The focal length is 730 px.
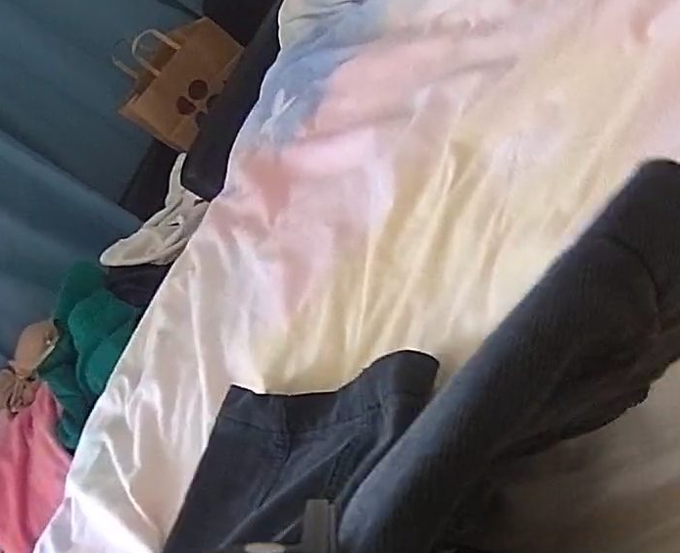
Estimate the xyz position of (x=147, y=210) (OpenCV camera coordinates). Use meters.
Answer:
(-0.476, -0.169, 1.778)

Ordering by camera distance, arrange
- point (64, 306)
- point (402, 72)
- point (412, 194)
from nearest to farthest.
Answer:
point (412, 194)
point (402, 72)
point (64, 306)

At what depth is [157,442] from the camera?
636 millimetres

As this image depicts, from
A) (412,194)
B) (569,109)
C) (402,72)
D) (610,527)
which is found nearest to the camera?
(610,527)

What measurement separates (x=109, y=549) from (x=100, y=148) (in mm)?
1407

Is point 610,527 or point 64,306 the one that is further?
point 64,306

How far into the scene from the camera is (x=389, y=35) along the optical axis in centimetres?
69.2

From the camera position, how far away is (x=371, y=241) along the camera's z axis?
514 millimetres

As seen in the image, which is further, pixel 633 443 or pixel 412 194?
pixel 412 194

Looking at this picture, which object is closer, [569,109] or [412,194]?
[569,109]

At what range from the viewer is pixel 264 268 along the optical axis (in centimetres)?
64.3

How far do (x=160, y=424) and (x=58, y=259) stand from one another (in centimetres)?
124.3

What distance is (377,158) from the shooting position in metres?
0.561

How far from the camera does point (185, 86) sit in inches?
66.13

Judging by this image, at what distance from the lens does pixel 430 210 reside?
1.544 feet

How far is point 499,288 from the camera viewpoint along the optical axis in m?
0.373

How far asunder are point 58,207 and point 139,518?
1341mm

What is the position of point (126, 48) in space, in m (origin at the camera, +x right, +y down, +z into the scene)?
(-0.573, -0.626, 1.869)

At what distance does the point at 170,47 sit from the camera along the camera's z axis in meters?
1.670

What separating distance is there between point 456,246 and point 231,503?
0.731 feet

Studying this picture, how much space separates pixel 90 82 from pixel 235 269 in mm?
1344

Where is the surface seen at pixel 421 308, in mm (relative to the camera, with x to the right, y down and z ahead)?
(48, 18, 430)
